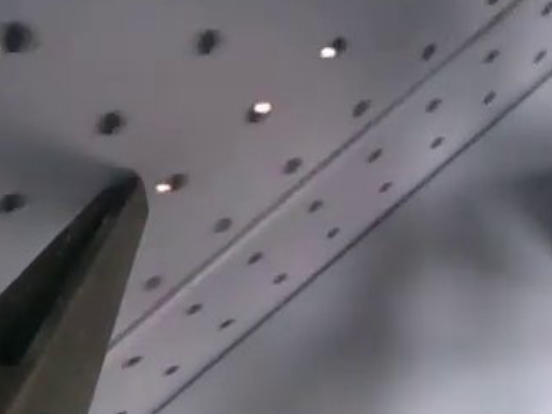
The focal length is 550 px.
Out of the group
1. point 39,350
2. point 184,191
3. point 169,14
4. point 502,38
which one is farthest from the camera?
point 502,38

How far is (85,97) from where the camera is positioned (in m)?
0.105

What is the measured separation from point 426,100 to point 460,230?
5.4cm

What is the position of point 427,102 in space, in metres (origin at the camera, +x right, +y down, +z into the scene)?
(0.048, -0.033, 0.172)

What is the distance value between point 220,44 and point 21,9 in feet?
0.124

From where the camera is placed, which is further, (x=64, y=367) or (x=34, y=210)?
(x=34, y=210)

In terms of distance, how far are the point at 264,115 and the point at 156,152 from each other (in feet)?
0.090

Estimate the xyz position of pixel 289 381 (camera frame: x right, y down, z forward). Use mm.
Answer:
(5, 61, 191)

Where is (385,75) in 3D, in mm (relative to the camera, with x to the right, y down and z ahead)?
(31, -36, 150)

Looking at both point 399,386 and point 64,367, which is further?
point 399,386

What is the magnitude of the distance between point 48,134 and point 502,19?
134 mm

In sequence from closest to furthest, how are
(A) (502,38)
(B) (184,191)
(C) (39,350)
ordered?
(C) (39,350) → (B) (184,191) → (A) (502,38)

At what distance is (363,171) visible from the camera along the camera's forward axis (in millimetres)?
174

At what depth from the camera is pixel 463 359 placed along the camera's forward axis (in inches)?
6.93

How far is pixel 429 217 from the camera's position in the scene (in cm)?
20.2

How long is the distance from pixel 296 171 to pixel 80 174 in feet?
0.192

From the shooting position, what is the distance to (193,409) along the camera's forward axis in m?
0.196

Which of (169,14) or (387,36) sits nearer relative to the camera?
(169,14)

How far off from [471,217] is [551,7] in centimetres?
7.5

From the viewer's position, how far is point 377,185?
0.186 m

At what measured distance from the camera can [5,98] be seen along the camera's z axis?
9.7cm

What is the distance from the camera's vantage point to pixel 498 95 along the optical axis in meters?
0.196

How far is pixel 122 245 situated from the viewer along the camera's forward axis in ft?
0.374
